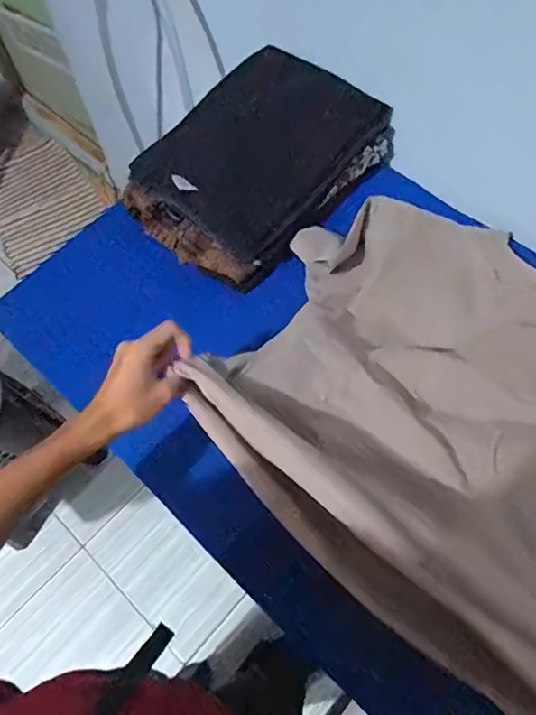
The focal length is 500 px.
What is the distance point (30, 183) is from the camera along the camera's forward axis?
1.833m

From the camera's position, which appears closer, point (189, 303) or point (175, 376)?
point (175, 376)

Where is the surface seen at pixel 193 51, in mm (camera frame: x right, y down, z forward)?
(-170, -697, 1146)

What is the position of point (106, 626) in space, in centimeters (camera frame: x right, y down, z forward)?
(-40.7, 68.1, 127.1)

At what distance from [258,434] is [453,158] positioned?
1.499 metres

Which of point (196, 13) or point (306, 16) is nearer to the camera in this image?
point (196, 13)

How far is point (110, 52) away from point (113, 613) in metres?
1.314

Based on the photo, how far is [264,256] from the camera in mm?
764

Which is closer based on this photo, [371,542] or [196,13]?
[371,542]

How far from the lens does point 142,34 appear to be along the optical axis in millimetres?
1046

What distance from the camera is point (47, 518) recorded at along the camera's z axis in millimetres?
1385

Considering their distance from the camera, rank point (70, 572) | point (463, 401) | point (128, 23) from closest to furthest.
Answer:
point (463, 401)
point (128, 23)
point (70, 572)

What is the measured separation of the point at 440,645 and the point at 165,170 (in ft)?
2.289

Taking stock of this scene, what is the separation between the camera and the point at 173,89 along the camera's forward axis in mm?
1211

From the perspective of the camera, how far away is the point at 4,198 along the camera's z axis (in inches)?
72.15

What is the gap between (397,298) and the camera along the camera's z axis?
724 mm

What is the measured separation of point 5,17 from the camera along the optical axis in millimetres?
1722

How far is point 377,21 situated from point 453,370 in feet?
4.096

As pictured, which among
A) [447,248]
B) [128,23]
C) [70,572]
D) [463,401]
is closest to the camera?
[463,401]

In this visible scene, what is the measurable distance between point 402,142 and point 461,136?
0.617ft

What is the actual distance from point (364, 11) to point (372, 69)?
16.2 cm

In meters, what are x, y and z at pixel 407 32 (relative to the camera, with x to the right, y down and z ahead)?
(0.409, -0.952, 1.474)

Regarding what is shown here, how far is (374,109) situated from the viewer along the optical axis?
780 millimetres
